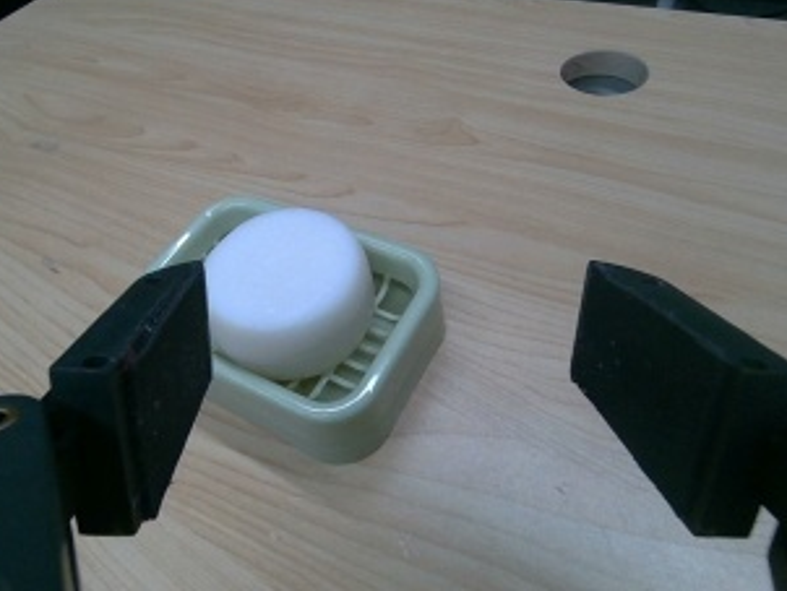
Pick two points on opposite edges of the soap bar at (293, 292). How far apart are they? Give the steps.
True size ≈ 6.8 cm
Edge pixels: (288, 210), (300, 379)
Apparent size = √((300 − 288)² + (379 − 210)²) = 169 px
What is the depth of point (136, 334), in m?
0.075
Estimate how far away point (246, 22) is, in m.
0.464
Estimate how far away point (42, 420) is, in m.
0.065
